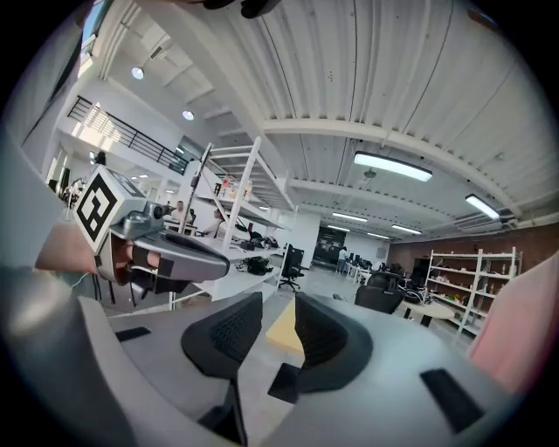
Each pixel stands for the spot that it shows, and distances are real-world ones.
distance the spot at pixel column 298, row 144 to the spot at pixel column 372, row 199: 2322 mm.
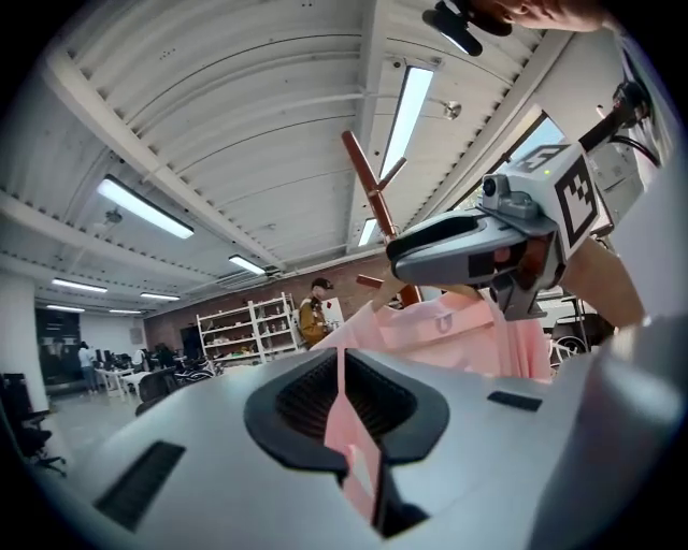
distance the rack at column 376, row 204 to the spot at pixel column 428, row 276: 241 mm.
